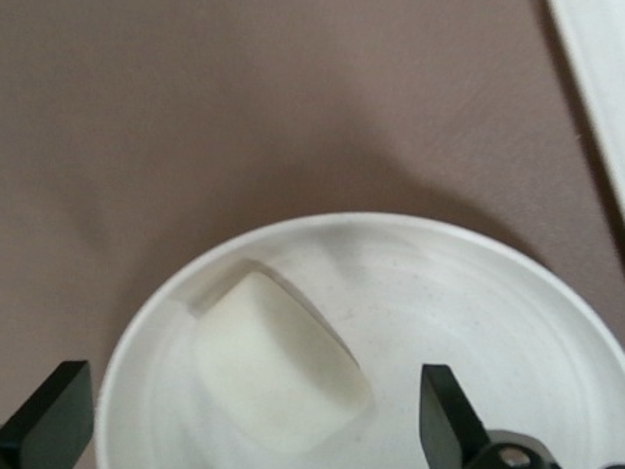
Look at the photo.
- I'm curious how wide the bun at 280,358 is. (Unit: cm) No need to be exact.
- About 7 cm across.
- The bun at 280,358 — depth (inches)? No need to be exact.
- The depth is 8 in.
